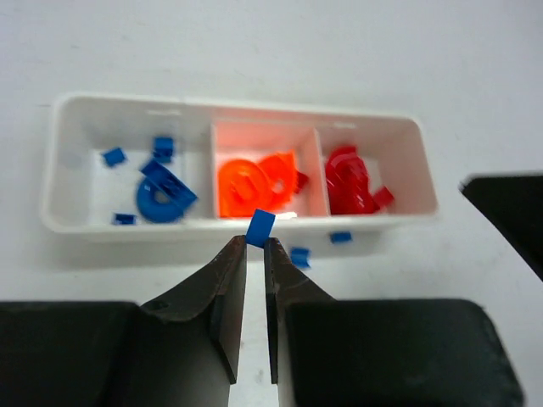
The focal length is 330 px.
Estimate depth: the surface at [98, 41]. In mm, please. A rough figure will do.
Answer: 304 millimeters
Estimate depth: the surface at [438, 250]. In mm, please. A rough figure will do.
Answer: 324 millimeters
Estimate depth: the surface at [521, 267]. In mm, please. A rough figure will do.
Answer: 342 millimeters
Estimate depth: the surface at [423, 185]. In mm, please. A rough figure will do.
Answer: 278 millimeters
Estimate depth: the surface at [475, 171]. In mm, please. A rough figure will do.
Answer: 367 millimeters
